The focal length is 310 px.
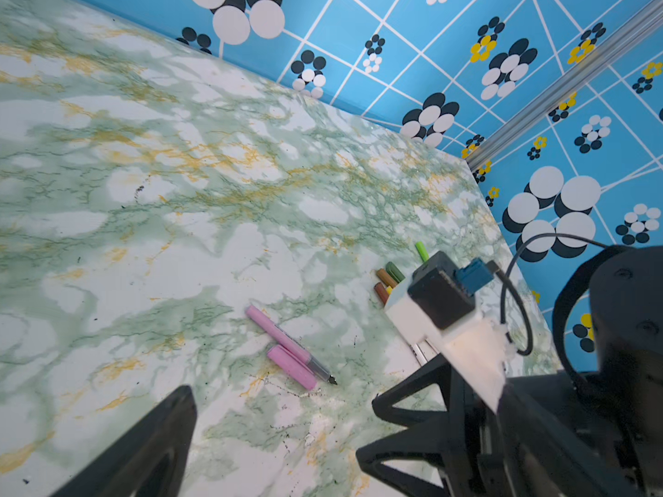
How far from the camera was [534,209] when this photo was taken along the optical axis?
2.516ft

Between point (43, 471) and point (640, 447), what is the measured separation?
0.340 meters

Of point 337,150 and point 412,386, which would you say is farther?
point 337,150

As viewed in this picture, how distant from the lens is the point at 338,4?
47.8cm

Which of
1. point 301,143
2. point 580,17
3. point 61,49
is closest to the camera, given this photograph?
point 61,49

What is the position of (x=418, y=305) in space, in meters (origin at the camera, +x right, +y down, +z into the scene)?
(0.051, 0.030, 0.178)

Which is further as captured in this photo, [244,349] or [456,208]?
[456,208]

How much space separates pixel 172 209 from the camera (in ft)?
1.099

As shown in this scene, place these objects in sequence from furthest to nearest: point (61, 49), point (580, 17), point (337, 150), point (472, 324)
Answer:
point (580, 17)
point (337, 150)
point (61, 49)
point (472, 324)

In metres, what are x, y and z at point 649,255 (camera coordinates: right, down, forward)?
(0.153, 0.003, 0.142)

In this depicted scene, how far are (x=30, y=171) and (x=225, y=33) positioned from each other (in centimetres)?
34.0

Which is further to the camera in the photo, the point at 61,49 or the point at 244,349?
the point at 61,49

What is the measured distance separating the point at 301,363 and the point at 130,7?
510 mm

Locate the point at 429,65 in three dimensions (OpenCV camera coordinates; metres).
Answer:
(0.205, -0.357, 0.609)

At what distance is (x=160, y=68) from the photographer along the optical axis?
407mm

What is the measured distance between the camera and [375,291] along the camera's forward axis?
1.439 ft

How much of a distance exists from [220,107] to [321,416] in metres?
0.392

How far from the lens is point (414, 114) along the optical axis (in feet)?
2.337

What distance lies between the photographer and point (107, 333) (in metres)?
0.263

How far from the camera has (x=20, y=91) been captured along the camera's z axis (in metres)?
0.302

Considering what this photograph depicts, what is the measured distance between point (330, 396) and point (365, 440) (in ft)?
0.183

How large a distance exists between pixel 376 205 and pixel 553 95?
583 mm

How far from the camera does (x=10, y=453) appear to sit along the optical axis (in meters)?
0.214
